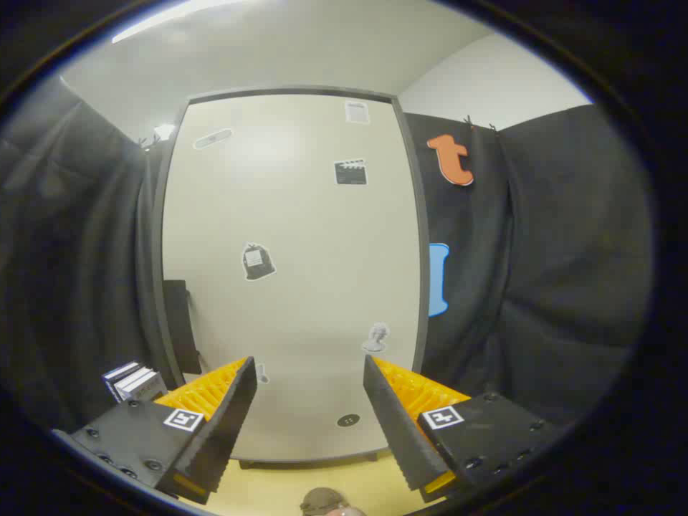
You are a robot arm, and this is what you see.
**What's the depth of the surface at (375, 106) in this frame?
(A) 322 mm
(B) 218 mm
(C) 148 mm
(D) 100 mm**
A

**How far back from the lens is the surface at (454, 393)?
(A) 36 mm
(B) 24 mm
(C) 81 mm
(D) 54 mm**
C

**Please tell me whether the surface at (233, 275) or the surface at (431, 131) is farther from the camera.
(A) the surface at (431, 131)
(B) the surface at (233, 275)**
A

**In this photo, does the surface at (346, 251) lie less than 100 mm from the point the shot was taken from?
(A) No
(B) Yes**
A

